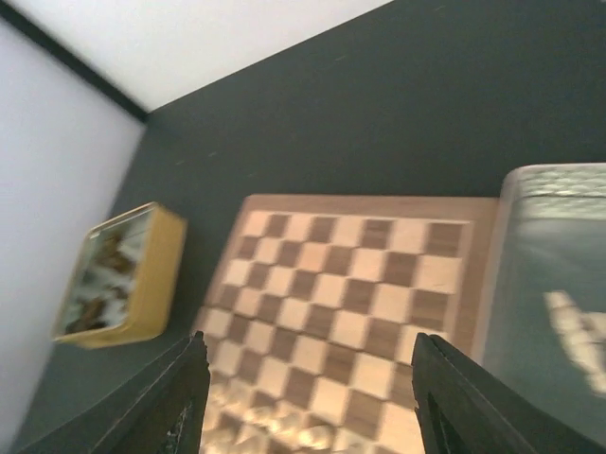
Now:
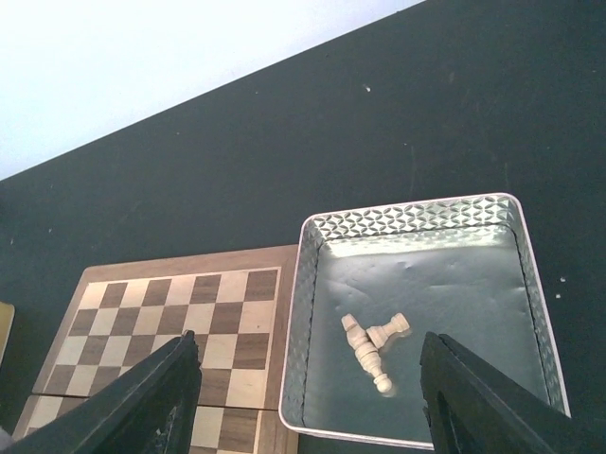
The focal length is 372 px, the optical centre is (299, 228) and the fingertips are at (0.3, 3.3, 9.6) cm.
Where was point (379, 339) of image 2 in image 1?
[602, 329]
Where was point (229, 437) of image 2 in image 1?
[401, 392]
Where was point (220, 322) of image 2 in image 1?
[392, 271]
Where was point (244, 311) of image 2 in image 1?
[421, 265]
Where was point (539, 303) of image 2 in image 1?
out of view
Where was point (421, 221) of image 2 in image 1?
out of view
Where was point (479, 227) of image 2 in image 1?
out of view
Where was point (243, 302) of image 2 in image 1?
[420, 254]
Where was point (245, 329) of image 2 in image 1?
[422, 285]
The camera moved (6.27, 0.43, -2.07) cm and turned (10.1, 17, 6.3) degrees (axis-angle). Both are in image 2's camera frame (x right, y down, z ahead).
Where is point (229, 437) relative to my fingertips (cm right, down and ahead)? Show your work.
Match in image 1: (401, 392)
Lens distortion: small
Corrected for the turn = (401, 392) rotated by (-10.1, -17, -6.3) degrees = (314, 461)
Disparity in x = 314 - 229 = 85 px
Pixels from centre = 314 - 299 = 15 px
Depth = (focal length * move right - pixels from centre * move ahead) / disparity = (372 * 6.27 - 15 * (-2.07)) / 85 = (2332.44 - (-31.05)) / 85 = 2363.49 / 85 = 27.8 cm
Right of the camera: about -5.3 cm
Down from the camera: about 15.8 cm
Offset = (right, down, depth) - fingertips = (-5.3, 15.8, 27.8) - (0.3, 3.3, 9.6) = (-5.6, 12.5, 18.2) cm
Would the fingertips close on that exact spot? no
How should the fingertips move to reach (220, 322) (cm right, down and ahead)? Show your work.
Match in image 1: (392, 271)
Lens distortion: small
Corrected for the turn = (392, 271) rotated by (-10.1, -17, -6.3) degrees = (289, 333)
Disparity in x = 289 - 220 = 69 px
Pixels from centre = 289 - 299 = -10 px
Depth = (focal length * move right - pixels from centre * move ahead) / disparity = (372 * 6.27 - (-10) * (-2.07)) / 69 = (2332.44 - 20.7) / 69 = 2311.74 / 69 = 33.5 cm
Right of the camera = (x - centre x) * depth / focal length = (220 - 299) * 33.5 / 372 = -7.1 cm
Down from the camera = (y - centre y) * depth / focal length = (322 - 228) * 33.5 / 372 = 8.5 cm
Offset = (right, down, depth) - fingertips = (-7.1, 8.5, 33.5) - (0.3, 3.3, 9.6) = (-7.4, 5.2, 23.9) cm
Would the fingertips close on that exact spot? no
